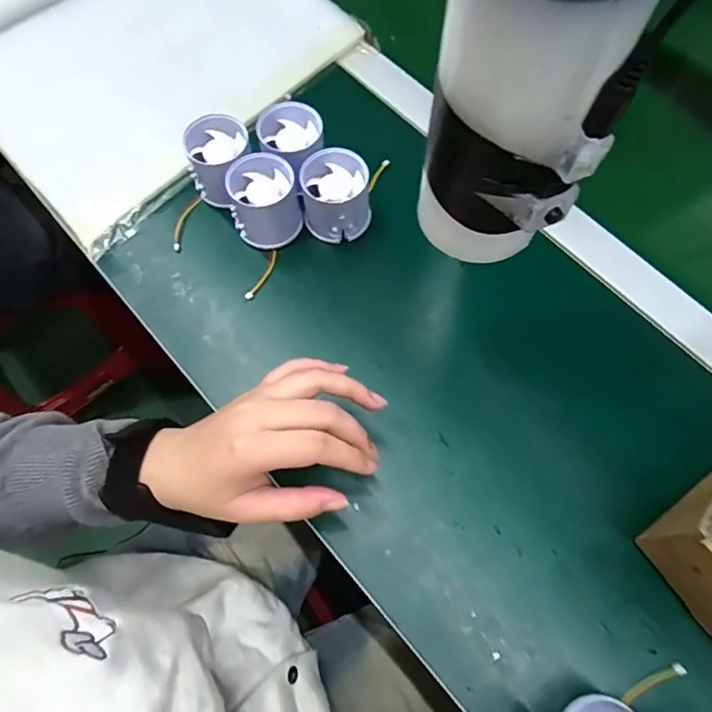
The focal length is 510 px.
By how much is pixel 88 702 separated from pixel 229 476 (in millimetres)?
108

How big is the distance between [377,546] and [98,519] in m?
0.178

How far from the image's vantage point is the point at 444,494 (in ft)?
1.151

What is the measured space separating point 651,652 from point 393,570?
0.547ft

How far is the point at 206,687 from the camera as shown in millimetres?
275

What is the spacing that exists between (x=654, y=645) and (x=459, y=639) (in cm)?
12.2

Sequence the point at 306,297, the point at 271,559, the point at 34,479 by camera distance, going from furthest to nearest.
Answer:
the point at 271,559 → the point at 306,297 → the point at 34,479

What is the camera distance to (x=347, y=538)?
13.47 inches

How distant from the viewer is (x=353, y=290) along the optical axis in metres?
0.413

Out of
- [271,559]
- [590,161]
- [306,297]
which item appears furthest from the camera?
[271,559]

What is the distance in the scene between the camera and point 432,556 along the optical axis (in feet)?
1.108

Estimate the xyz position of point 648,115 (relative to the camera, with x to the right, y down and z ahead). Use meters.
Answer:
(0.432, -0.356, 0.751)

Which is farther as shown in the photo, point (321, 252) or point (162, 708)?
point (321, 252)

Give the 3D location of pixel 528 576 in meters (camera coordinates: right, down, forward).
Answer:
(0.113, 0.144, 0.333)

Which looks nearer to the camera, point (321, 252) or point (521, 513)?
point (521, 513)

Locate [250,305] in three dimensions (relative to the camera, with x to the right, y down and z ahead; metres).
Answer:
(-0.084, -0.040, 0.404)

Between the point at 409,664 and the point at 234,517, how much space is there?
0.389m

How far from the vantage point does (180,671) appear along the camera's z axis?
0.260 metres

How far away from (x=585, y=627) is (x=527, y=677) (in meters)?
0.048

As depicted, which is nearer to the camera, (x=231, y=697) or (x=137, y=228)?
(x=231, y=697)

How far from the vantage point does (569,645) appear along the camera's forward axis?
317 mm

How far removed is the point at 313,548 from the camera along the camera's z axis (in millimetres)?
553

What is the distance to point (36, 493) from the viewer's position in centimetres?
31.2
